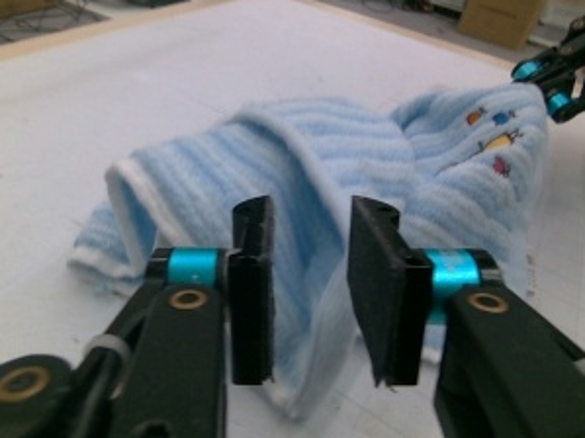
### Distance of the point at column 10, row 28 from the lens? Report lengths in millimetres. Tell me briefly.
Somewhere near 1826 millimeters.

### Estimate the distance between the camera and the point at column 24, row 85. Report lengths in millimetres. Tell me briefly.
Estimated at 305 millimeters.

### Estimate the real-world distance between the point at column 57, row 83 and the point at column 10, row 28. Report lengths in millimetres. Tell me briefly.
It's about 2010 millimeters.

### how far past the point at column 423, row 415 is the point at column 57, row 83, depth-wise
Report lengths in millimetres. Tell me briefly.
The gap is 147 millimeters.

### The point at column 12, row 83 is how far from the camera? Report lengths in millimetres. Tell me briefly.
Somewhere near 305 millimeters.

